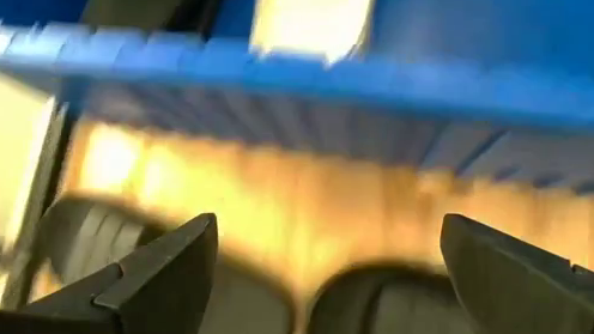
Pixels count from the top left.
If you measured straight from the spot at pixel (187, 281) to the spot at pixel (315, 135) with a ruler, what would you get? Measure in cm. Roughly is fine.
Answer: 22 cm
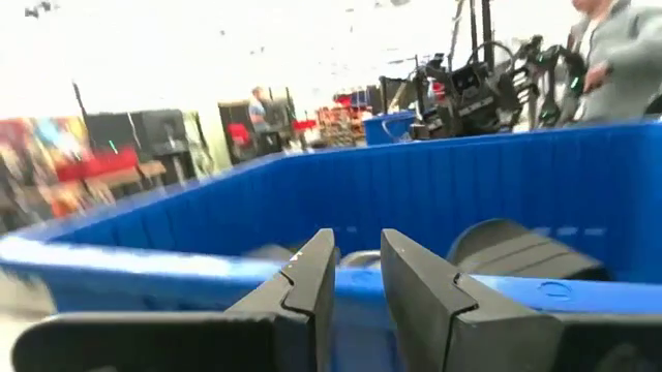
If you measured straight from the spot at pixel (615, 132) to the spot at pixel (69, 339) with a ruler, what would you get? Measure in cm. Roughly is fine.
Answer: 55 cm
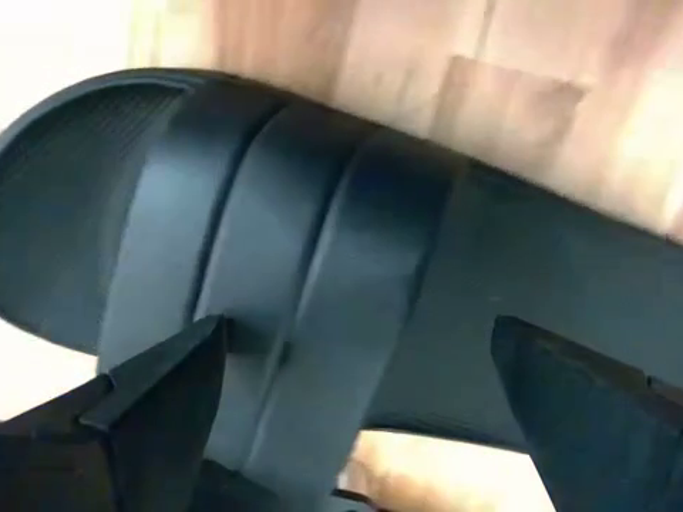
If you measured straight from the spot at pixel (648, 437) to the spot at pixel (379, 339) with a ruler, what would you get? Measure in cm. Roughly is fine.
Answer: 6 cm
